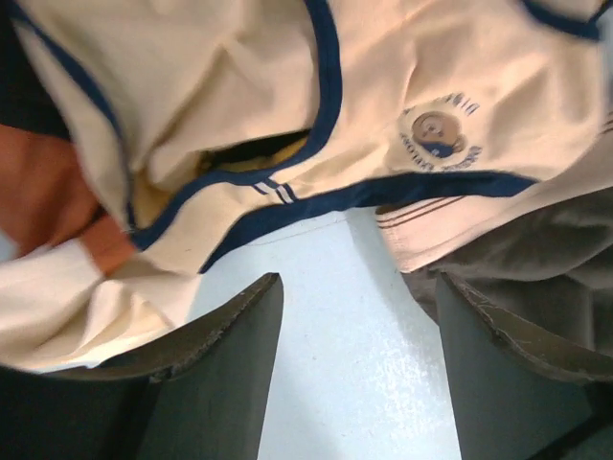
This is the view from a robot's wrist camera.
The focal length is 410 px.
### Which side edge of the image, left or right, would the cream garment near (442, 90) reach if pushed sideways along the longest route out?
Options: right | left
left

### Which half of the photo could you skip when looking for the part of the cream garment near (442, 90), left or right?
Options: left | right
left

